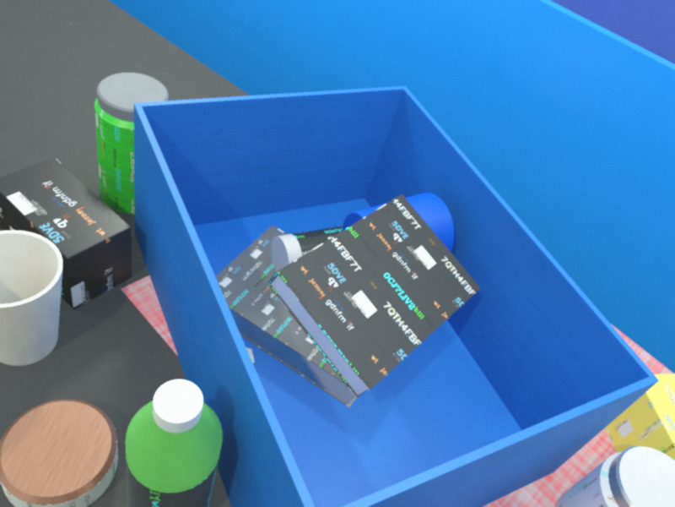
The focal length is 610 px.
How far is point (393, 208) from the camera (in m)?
0.574
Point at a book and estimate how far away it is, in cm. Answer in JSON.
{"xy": [374, 292], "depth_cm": 51.4}
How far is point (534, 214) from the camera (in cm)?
108.4
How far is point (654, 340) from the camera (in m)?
1.063
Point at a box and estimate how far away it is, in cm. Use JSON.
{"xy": [69, 227], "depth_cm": 55.8}
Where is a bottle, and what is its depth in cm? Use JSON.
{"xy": [173, 449], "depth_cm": 38.3}
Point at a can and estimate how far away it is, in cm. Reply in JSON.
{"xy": [58, 455], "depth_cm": 45.9}
